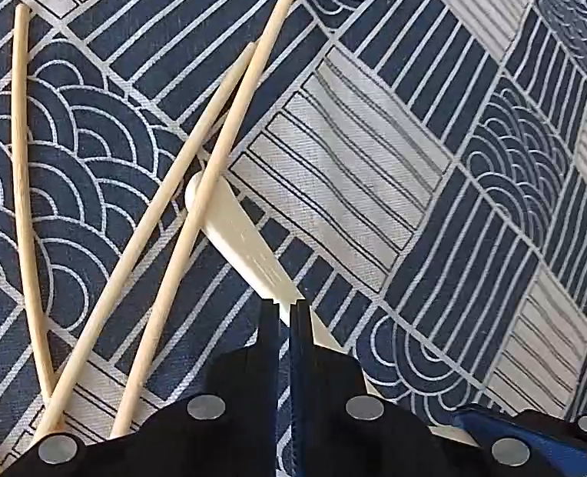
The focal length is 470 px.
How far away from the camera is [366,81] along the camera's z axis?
18.3 cm

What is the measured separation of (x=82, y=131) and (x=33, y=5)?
0.167 ft

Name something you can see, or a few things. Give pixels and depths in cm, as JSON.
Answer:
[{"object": "patterned cloth", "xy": [474, 43], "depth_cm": 21.7}]

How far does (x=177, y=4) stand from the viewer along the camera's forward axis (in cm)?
15.1

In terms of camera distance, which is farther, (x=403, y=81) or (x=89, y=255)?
(x=403, y=81)

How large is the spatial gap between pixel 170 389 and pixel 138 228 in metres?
0.05

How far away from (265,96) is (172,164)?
1.70 inches

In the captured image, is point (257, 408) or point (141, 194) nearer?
point (257, 408)

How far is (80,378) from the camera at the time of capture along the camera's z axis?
0.13m

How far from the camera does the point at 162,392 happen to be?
139mm

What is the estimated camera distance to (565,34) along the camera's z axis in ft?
0.86

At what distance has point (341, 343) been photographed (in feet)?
0.55

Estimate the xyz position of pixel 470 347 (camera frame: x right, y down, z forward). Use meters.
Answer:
(0.078, 0.049, 0.196)

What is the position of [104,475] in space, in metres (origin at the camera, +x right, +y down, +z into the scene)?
(-0.031, 0.040, 0.068)

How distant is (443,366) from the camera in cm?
18.8

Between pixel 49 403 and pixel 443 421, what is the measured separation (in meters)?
0.15

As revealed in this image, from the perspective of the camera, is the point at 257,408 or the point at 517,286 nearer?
the point at 257,408

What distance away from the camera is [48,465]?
0.06 m
